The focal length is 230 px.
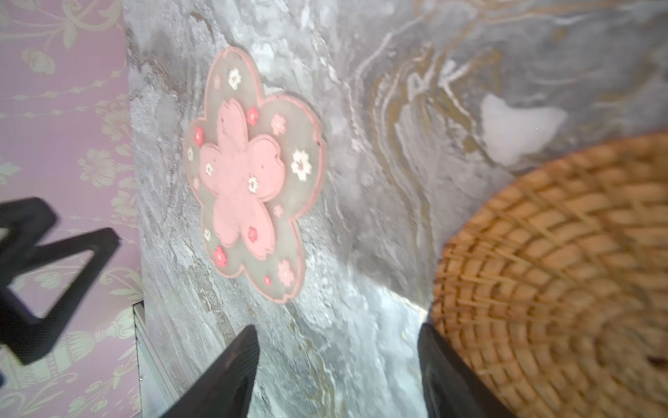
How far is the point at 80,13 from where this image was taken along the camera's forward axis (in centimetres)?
27.6

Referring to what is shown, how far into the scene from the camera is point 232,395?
75 mm

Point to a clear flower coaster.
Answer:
[249,173]

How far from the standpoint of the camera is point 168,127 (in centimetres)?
22.5

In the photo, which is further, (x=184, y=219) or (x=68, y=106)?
(x=68, y=106)

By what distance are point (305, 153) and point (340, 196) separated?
0.030 meters

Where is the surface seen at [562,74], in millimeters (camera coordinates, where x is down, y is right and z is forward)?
(-33, 62, 64)

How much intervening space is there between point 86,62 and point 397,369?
1.482ft

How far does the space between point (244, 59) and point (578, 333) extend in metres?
0.187

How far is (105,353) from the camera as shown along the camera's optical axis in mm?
427

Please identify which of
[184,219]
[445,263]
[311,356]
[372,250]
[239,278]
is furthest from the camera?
[184,219]

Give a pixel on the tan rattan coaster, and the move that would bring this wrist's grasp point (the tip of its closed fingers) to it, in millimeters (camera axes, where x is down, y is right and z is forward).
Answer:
(560, 282), offset (-30, 64, -29)

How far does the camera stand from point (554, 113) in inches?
2.60

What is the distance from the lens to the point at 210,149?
18.1 centimetres

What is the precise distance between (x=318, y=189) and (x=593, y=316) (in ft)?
0.342

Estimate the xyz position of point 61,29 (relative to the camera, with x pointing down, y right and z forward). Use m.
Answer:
(-0.187, -0.316, 0.270)

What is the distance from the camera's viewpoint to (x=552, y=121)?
67 mm

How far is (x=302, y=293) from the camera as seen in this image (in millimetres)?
141

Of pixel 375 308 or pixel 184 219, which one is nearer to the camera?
pixel 375 308
